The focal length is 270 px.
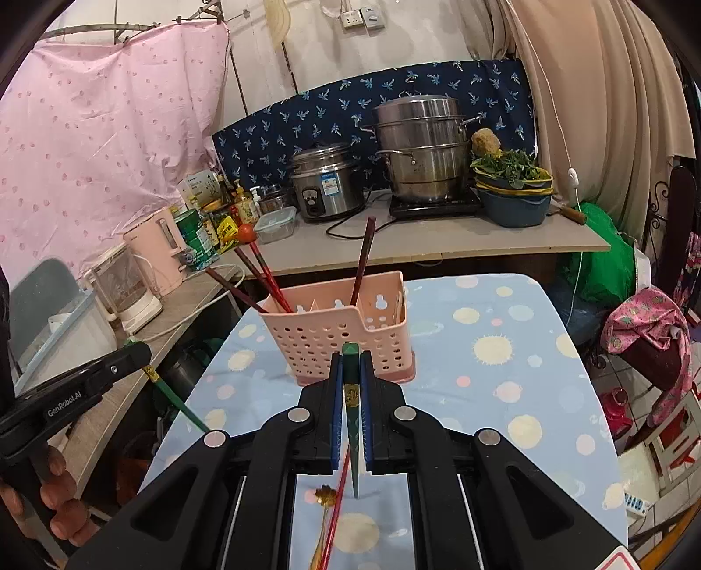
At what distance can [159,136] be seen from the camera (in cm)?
77.1

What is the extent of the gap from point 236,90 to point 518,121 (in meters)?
1.293

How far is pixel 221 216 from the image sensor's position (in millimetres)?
1011

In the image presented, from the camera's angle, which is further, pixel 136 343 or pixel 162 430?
pixel 162 430

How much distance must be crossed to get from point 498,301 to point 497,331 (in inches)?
3.35

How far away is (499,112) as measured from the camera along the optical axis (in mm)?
748

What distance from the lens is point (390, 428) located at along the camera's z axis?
73 mm

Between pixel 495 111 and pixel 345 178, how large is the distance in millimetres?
659

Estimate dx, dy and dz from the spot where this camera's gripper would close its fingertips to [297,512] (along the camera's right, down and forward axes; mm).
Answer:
(-66, 220, 109)

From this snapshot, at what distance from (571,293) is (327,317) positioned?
859 mm

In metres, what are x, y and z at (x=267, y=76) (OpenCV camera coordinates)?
(-0.408, -1.046, 0.942)

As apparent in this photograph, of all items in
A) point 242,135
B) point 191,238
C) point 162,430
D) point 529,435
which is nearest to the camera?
point 529,435

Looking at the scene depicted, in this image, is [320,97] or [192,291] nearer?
[192,291]

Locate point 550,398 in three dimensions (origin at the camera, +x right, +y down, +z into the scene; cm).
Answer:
(26.4, 13.8, 27.2)

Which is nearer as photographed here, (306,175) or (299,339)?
(299,339)

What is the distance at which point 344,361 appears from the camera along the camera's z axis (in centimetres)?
11.1

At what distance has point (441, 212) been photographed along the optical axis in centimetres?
74.4

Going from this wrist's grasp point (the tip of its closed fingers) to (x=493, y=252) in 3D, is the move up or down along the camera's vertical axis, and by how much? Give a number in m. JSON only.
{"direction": "up", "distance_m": 0.134}

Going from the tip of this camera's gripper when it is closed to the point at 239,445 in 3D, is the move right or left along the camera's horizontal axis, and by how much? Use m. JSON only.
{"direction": "left", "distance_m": 0.035}

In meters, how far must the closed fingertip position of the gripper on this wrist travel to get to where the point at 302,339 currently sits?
0.230

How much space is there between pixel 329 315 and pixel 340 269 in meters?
0.393

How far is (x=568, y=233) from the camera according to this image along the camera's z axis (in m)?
0.554

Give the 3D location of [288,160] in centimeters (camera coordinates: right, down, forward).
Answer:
(-29.8, -61.9, 112.5)

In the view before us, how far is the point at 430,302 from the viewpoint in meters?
0.506

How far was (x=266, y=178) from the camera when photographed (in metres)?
1.200

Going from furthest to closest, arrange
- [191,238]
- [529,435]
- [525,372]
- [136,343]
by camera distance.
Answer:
[191,238], [525,372], [529,435], [136,343]

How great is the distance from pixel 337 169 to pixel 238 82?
0.846 meters
